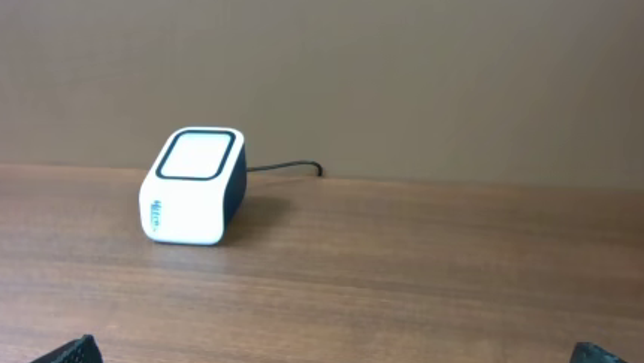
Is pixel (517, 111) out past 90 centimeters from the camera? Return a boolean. false
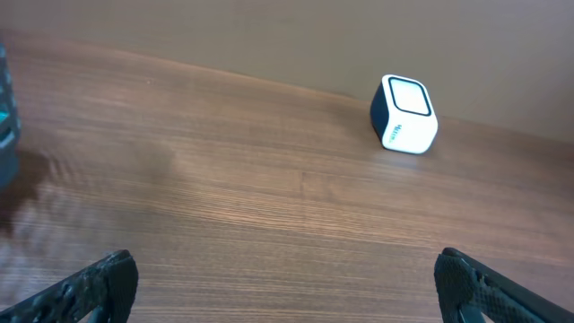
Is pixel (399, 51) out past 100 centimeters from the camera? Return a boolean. false
